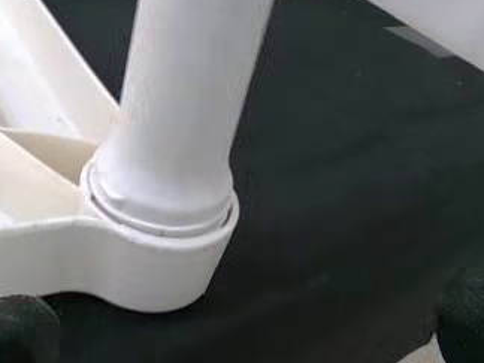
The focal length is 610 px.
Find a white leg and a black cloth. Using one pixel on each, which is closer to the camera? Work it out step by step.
White leg: pixel (162, 180), depth ≈ 20.5 cm
Black cloth: pixel (393, 172), depth ≈ 37.6 cm
Comparison: 20.5 < 37.6
Closer to the camera: white leg
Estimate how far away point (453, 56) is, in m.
0.56
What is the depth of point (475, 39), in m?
0.54
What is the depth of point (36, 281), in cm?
21.9
